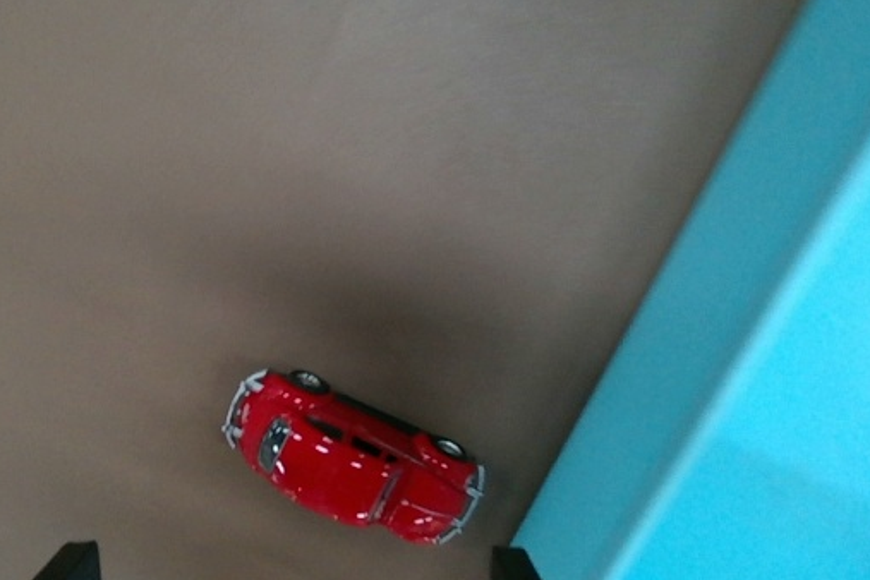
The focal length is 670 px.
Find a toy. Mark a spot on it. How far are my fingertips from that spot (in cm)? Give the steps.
Where the fingertips would meet: at (302, 563), depth ≈ 16.4 cm
Toy: at (347, 460), depth ≈ 26.5 cm
Ahead = object depth − fingertip depth = 26.5 − 16.4 = 10.1 cm
Right of the fingertips ≈ 1.1 cm
Down from the fingertips ≈ -0.4 cm
Total distance = √(ahead² + right² + down²) = √(10.1² + 1.1² + (-0.4)²) = 10.2 cm
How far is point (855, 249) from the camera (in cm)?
25.6
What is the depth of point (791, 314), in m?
0.265
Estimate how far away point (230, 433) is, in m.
0.293
